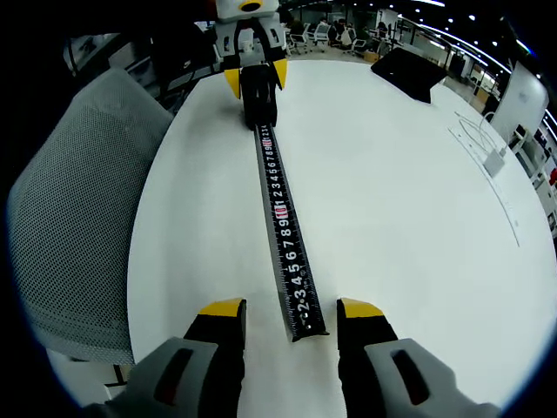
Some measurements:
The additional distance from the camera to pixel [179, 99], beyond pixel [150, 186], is 88 cm.
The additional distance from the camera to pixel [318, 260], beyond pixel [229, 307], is 6 cm.
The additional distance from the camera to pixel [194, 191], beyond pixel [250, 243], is 3 cm.
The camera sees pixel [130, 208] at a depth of 20 cm.
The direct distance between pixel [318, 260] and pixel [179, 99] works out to 159 cm.
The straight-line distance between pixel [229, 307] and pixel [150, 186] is 21 cm.
